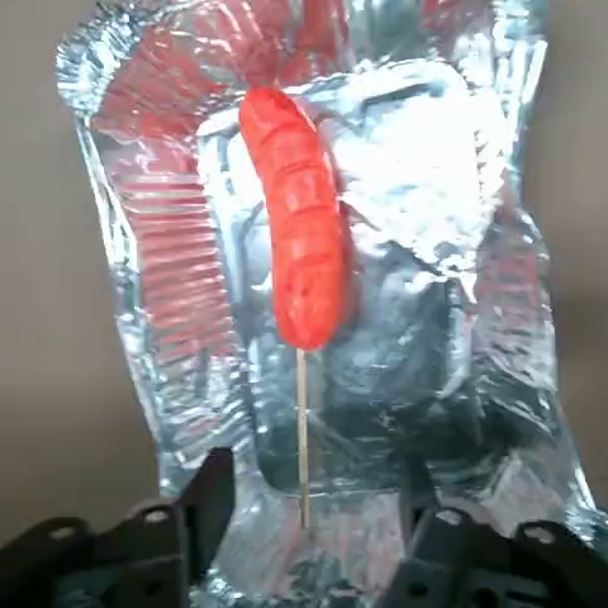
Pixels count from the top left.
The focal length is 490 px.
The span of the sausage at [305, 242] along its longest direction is 4 in.
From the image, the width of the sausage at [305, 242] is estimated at 1 in.
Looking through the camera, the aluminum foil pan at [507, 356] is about 7 in away.
